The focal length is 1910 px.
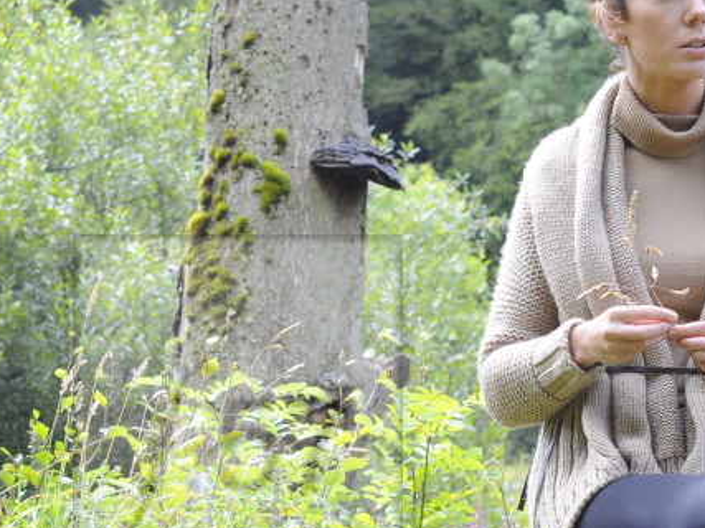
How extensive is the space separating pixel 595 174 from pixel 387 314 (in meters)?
12.9

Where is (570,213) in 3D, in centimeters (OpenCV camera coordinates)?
(38, -9, 339)

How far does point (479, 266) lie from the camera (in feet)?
57.3

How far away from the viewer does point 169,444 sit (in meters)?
6.59

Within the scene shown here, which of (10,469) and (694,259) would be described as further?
(10,469)

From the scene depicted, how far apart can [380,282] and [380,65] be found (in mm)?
21078

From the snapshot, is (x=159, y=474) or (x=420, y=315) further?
(x=420, y=315)

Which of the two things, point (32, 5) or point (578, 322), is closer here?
point (578, 322)

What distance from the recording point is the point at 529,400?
329cm

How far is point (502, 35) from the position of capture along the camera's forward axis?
1485 inches

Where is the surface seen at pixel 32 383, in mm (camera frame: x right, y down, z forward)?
(-2205, 821, 13054)

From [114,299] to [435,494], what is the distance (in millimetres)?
8432

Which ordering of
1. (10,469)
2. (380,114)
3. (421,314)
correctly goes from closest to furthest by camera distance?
(10,469), (421,314), (380,114)

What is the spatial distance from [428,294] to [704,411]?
45.4 feet

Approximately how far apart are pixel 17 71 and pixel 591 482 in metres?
12.9

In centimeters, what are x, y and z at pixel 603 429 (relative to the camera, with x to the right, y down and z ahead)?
(42, 28, 325)

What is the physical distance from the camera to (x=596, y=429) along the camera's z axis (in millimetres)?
3247

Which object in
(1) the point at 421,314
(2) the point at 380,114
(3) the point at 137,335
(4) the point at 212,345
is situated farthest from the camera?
(2) the point at 380,114

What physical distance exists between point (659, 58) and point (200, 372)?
4830 millimetres

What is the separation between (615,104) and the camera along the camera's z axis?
3409mm

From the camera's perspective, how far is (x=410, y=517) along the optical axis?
5412 mm

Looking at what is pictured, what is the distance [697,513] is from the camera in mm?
2911

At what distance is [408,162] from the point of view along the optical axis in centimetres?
2242
